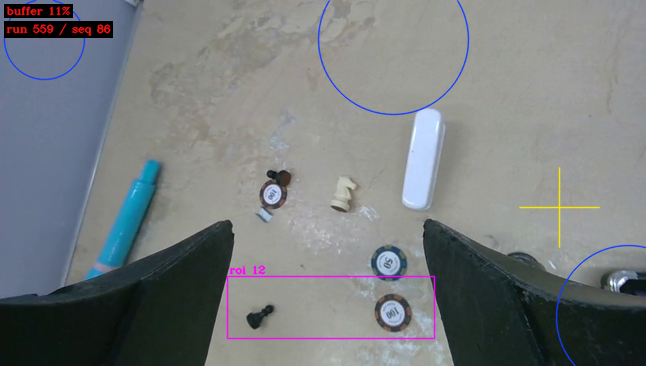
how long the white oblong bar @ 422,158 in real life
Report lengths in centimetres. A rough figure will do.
10 cm

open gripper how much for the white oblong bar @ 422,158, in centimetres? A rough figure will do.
3 cm

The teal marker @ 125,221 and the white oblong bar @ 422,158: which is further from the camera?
The teal marker

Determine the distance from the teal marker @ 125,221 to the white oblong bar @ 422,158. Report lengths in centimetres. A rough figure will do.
43 cm

